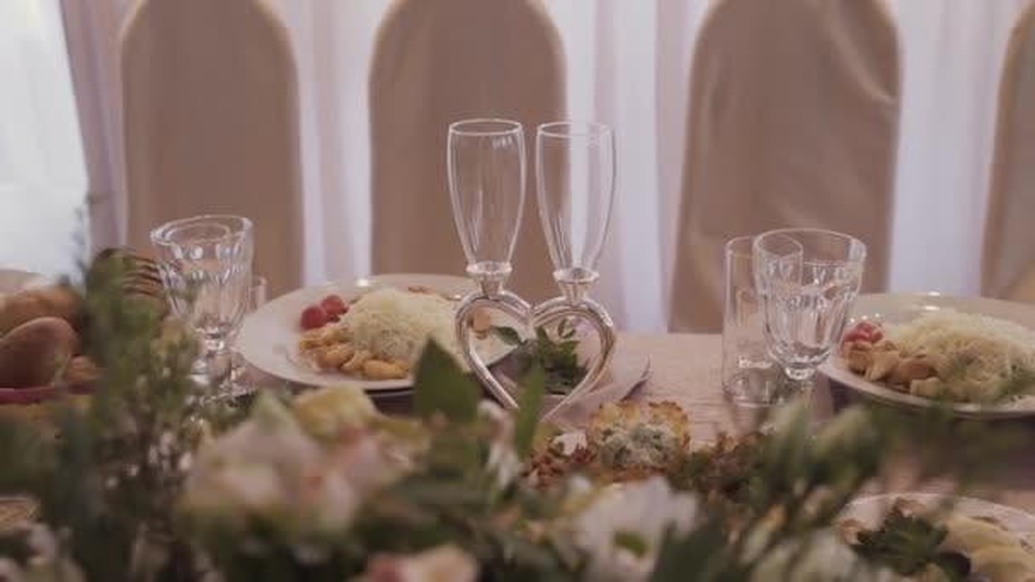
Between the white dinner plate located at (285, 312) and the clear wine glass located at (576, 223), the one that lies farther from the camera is the white dinner plate.
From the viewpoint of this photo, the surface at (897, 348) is 5.8 feet away.
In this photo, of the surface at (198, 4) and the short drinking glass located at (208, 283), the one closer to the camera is the short drinking glass located at (208, 283).
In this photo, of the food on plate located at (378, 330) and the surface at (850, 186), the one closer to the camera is the food on plate located at (378, 330).
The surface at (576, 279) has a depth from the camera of 5.3 feet.
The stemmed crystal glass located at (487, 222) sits 5.3 feet from the camera.
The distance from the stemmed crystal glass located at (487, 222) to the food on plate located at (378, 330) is 0.9 feet.
